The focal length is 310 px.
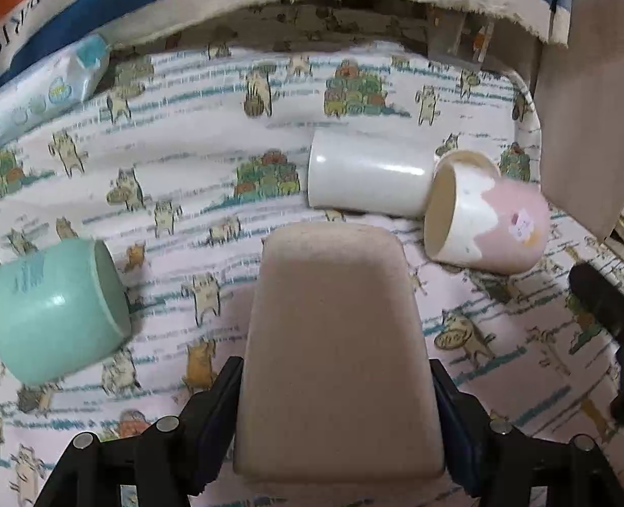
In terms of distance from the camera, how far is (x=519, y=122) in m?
0.379

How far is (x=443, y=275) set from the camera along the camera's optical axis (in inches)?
9.60

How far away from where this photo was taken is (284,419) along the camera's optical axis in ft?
0.256

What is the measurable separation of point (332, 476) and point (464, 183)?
20.3 centimetres

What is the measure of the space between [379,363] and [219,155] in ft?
0.885

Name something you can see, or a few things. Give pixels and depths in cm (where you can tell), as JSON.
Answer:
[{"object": "cat-print bed sheet", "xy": [180, 196], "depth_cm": 30.9}, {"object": "tan cup", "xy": [338, 349], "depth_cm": 9.4}, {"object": "wipes pack", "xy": [28, 105]}, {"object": "mint cup", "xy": [53, 308]}, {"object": "white cup", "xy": [369, 178], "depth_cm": 27.0}]

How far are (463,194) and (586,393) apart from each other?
0.180m

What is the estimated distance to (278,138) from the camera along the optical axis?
0.304 metres

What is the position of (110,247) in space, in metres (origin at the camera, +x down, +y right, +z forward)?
(-0.011, -0.214, 0.284)

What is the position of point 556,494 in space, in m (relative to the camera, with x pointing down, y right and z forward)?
(0.061, 0.063, 0.043)

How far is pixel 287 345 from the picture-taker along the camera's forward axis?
9.5 cm

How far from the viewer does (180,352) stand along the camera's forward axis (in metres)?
0.191

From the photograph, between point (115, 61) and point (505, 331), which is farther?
point (115, 61)

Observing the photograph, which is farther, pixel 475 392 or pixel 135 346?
pixel 135 346

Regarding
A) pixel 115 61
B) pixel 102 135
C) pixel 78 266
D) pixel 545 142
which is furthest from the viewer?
pixel 545 142

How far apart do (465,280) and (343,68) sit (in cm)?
23.4

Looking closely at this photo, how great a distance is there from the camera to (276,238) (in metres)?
0.129

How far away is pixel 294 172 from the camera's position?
33.8 cm
